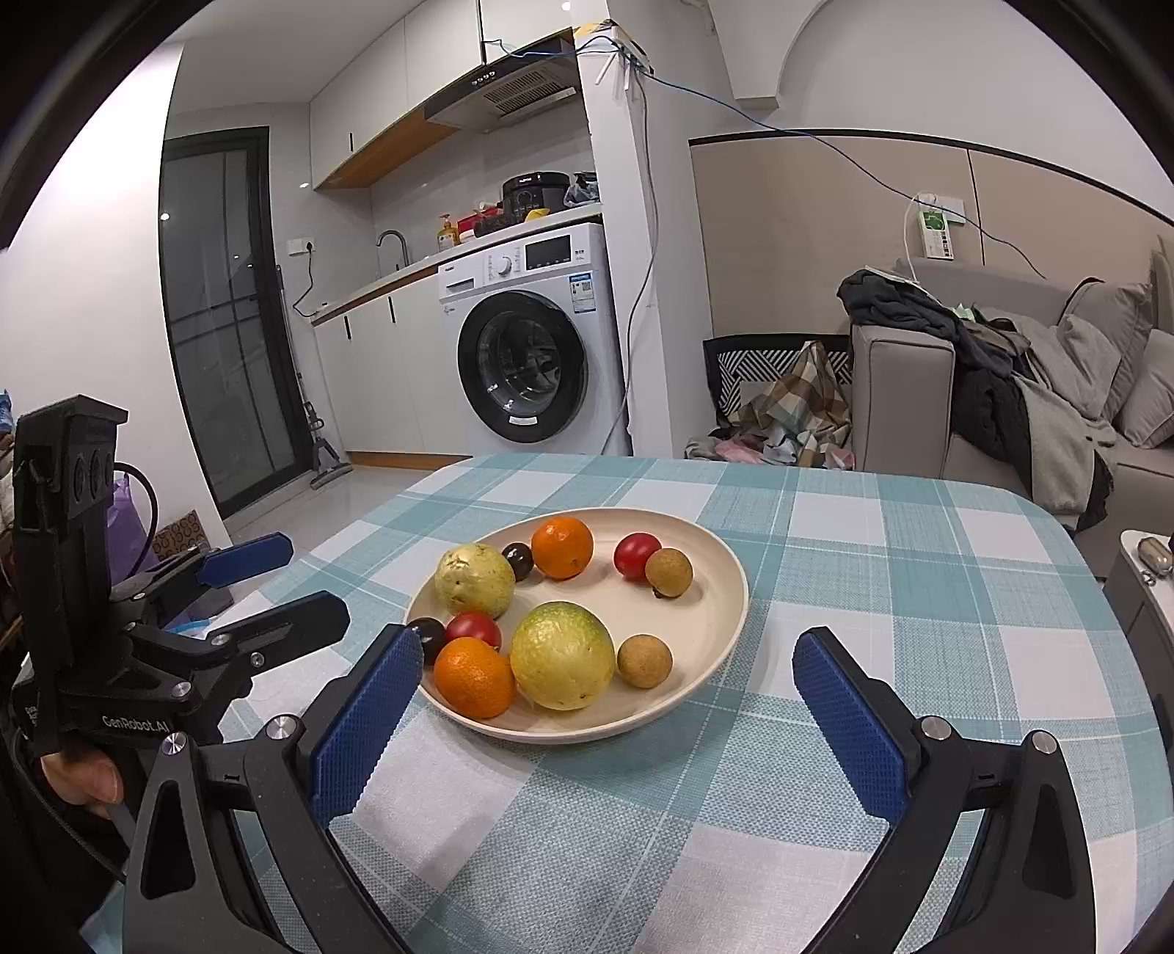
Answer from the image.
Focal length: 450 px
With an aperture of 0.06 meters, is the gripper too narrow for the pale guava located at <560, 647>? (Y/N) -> N
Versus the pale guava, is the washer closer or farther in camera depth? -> Farther
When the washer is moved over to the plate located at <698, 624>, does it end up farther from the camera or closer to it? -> Closer
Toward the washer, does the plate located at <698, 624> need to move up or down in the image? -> Up
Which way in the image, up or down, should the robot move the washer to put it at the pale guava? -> Down
